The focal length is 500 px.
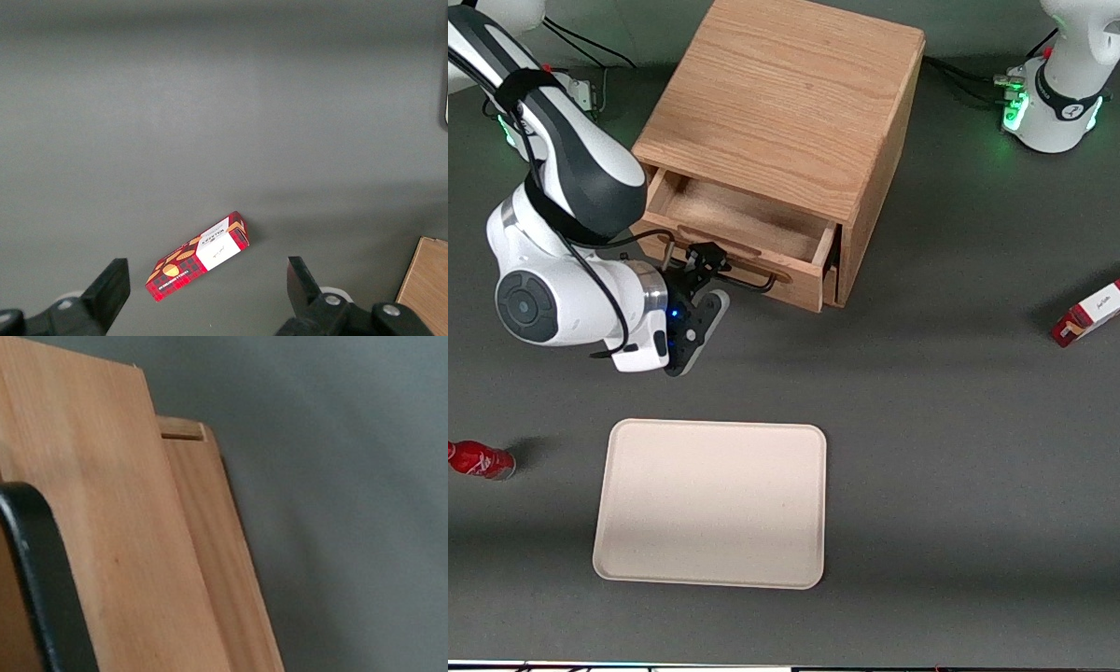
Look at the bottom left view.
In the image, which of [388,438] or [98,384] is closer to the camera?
[98,384]

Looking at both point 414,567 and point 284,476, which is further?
point 284,476

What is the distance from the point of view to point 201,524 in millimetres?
369

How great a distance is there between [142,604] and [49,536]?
80 mm

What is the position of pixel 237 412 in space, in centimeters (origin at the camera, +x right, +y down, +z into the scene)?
(1.1, -7.3, 41.2)

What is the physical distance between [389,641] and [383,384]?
18.0 cm

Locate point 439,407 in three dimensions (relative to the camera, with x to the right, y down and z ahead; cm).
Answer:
(13.9, -6.2, 32.5)

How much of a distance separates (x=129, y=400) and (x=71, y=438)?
0.151 ft

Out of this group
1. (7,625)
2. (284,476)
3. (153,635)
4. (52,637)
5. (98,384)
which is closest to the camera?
(52,637)

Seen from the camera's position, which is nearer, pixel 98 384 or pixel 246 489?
pixel 98 384

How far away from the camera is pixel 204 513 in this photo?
14.81 inches

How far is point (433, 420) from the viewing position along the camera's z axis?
1.073ft

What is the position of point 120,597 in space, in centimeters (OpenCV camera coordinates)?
(-4.2, 3.8, 20.1)

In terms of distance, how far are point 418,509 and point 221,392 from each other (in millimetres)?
183

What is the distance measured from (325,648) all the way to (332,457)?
0.147 m

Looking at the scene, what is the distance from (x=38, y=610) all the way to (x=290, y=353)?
306mm

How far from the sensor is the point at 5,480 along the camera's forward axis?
0.587 feet

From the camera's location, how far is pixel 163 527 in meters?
0.234

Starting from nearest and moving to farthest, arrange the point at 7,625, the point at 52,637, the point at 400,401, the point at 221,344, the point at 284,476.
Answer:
the point at 52,637 → the point at 7,625 → the point at 400,401 → the point at 284,476 → the point at 221,344

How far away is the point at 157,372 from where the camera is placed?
1.500ft

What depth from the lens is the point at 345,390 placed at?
1.180 feet

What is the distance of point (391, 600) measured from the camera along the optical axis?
34.9cm

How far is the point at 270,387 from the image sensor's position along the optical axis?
393 millimetres
